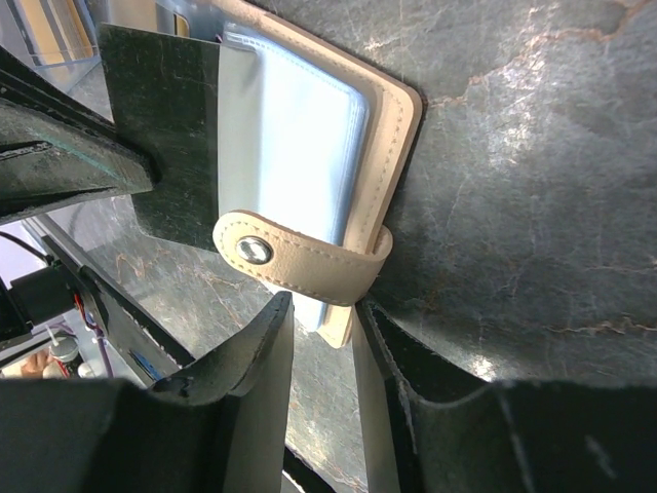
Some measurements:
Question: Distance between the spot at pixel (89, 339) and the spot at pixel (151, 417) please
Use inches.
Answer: 31 inches

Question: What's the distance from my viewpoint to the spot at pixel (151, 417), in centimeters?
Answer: About 4 centimeters.

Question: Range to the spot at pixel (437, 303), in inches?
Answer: About 5 inches from the camera.

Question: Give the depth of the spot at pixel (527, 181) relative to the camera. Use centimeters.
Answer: Depth: 9 centimeters.

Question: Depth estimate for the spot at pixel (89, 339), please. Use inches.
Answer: Its depth is about 29 inches.

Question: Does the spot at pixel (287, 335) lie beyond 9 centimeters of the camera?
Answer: Yes.

